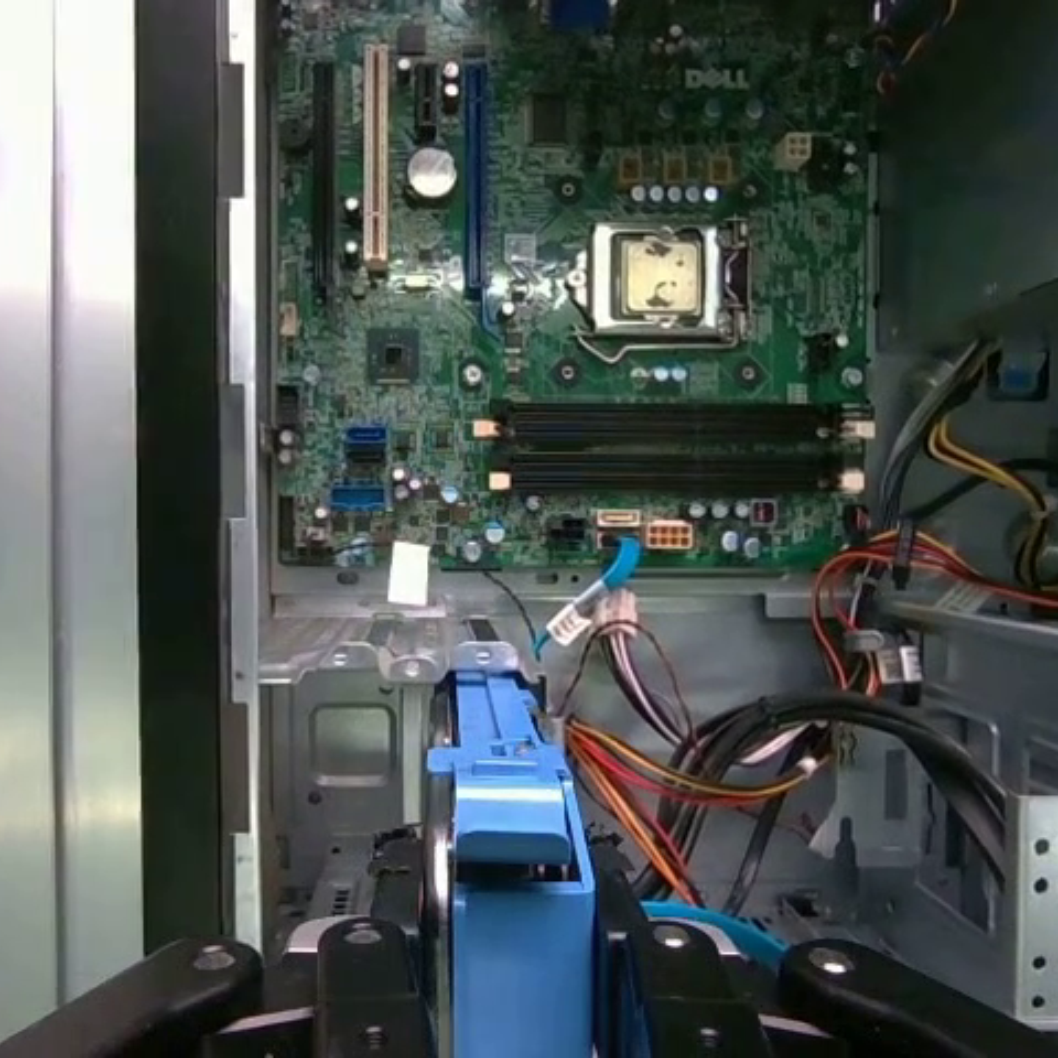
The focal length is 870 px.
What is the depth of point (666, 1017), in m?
0.093
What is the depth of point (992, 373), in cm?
37.3
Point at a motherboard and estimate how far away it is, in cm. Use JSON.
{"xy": [569, 221], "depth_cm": 36.0}
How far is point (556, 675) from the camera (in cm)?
37.2
